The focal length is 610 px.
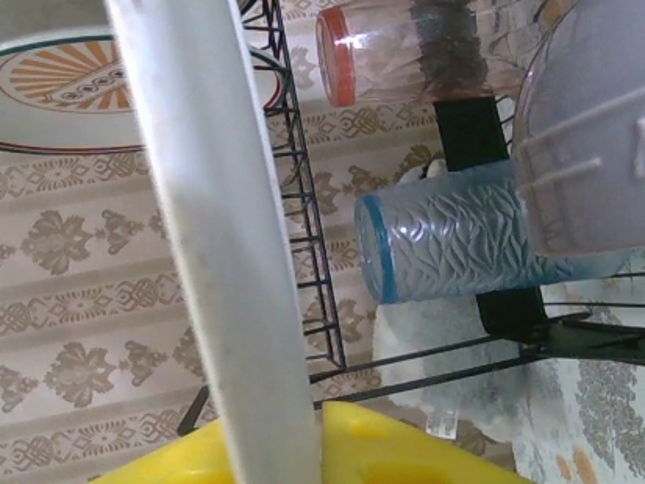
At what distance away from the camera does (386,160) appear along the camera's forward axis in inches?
26.64

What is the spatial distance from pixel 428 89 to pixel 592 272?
14.2 centimetres

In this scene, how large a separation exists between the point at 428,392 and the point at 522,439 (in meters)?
0.14

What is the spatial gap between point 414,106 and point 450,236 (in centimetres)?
38.1

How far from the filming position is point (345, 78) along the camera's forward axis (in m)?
0.35

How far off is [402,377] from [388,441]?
503mm

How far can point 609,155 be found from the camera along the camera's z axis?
4.95 inches

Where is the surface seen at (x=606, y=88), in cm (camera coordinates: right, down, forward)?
(5.9, -3.2, 12.6)

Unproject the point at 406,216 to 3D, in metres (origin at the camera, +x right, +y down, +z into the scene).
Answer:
(0.045, -0.014, 0.331)

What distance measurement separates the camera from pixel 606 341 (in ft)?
1.05

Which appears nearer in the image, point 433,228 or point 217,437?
point 217,437

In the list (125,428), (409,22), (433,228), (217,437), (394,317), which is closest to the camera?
(217,437)

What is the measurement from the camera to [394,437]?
80 millimetres

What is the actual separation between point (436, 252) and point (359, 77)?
0.11 meters

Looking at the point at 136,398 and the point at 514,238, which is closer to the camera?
the point at 514,238

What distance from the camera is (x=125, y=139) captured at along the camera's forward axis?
0.42 m

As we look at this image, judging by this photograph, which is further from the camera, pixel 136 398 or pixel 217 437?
pixel 136 398

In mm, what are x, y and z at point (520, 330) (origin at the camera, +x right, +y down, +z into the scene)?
(138, 61, 433)

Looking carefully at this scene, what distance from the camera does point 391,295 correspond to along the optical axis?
1.100 ft

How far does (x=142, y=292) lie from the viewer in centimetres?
64.3

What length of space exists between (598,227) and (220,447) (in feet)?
0.32

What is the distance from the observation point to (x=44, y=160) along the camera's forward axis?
2.064ft

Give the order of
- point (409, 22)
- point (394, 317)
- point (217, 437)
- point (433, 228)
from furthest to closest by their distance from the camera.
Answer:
point (394, 317) → point (409, 22) → point (433, 228) → point (217, 437)
